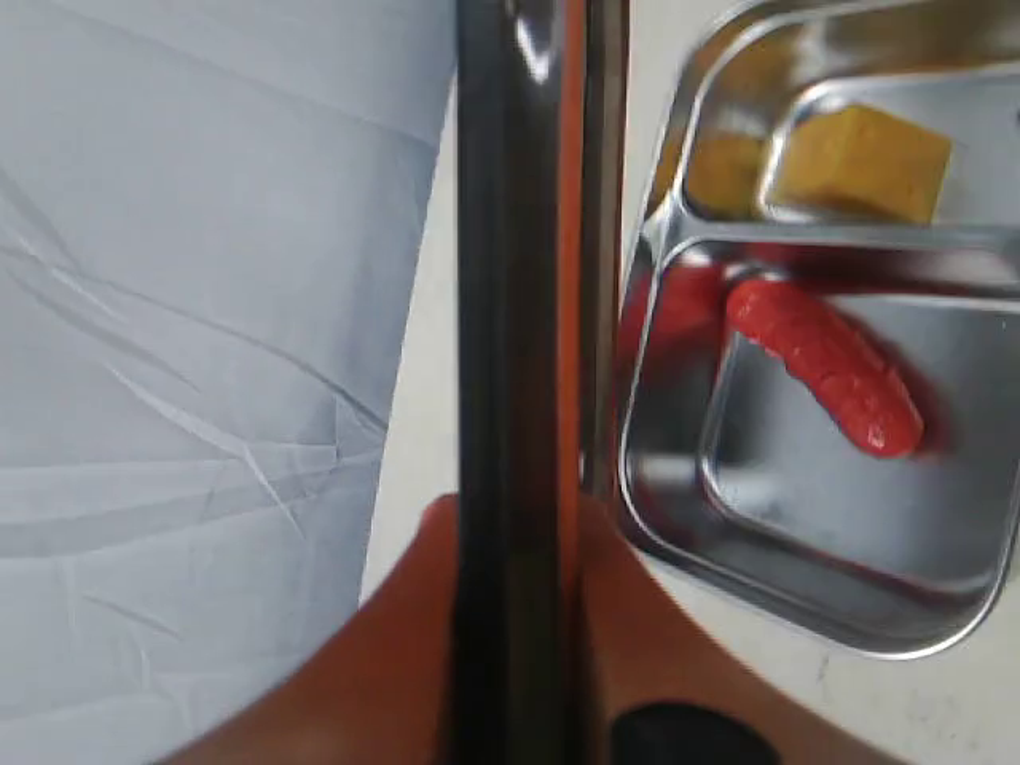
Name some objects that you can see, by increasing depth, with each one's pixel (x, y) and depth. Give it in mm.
- red sausage: [870, 404]; 273 mm
- yellow block: [855, 160]; 275 mm
- red sausage: [687, 313]; 327 mm
- metal divided tray: [732, 474]; 332 mm
- gray cloth: [212, 211]; 499 mm

